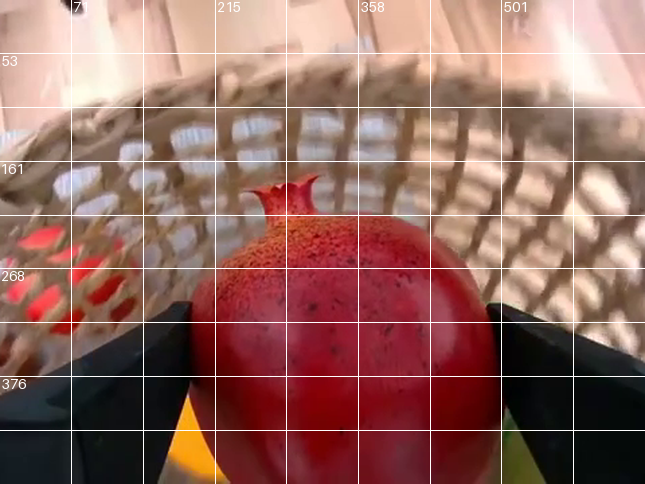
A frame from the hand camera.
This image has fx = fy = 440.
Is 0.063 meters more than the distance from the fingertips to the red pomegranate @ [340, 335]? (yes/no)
yes

